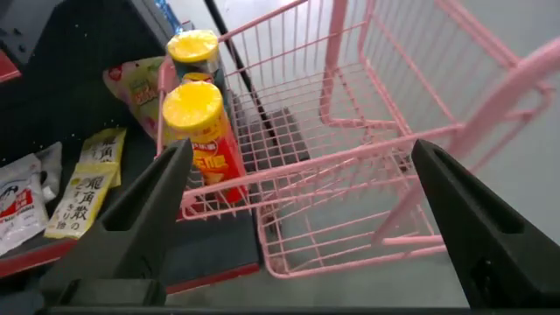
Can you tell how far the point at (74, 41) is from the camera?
0.588 m.

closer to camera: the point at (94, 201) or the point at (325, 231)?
The point at (94, 201).

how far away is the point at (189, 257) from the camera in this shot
0.975 m.

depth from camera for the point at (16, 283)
1.082 m.

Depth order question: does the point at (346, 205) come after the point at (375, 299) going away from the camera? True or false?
True.

